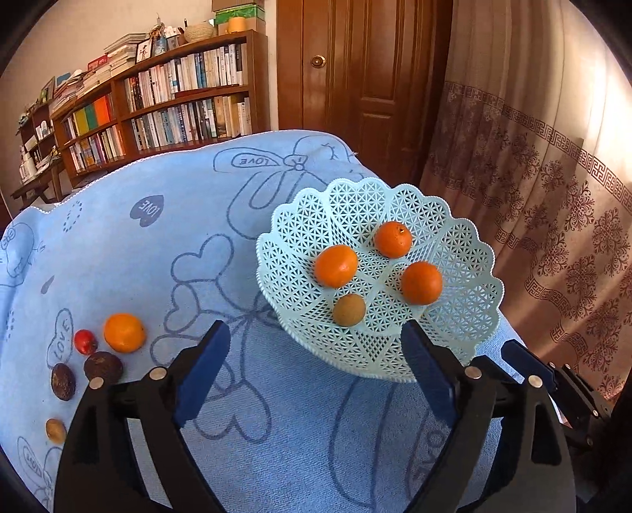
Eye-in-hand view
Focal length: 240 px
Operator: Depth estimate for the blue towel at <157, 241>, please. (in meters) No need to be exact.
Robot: 0.26m
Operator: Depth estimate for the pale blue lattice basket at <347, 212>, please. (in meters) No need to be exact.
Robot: 0.26m
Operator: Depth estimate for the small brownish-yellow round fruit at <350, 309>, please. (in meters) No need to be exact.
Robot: 0.19m
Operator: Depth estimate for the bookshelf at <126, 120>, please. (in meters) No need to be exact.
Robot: 0.88m
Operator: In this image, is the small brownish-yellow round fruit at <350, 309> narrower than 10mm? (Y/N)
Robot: N
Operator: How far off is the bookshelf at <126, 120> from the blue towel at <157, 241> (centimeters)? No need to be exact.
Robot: 129cm
